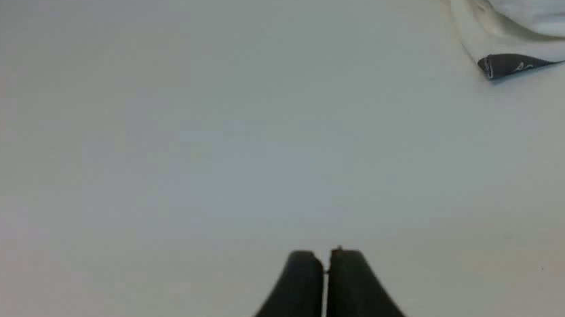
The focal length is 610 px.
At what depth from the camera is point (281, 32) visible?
43.6 cm

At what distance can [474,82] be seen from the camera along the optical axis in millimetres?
373

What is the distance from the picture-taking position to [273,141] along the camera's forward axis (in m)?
0.35

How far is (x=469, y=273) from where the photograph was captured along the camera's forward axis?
273 millimetres

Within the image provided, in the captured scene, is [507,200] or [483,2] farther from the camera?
[483,2]

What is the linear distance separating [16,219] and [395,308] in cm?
27.8

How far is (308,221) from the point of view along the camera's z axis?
304 mm

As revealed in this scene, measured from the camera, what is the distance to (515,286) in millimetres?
266

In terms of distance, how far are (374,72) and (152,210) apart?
0.17 m

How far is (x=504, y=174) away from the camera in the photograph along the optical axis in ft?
1.03

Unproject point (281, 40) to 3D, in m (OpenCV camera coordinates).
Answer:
(-0.001, -0.083, 0.428)

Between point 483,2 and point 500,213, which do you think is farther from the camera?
point 483,2

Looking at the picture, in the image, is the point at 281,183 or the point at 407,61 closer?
the point at 281,183

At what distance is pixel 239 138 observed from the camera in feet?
1.16

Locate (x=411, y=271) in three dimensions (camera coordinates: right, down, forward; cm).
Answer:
(5.8, 5.2, 27.7)

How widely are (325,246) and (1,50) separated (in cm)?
29.7

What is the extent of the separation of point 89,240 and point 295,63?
17.5cm

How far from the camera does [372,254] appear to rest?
0.29 m

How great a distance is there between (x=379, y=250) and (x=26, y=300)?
16.3 centimetres

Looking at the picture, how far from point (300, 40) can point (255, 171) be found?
13.1 cm

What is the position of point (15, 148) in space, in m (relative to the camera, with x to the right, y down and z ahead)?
(-0.155, -0.006, 0.366)
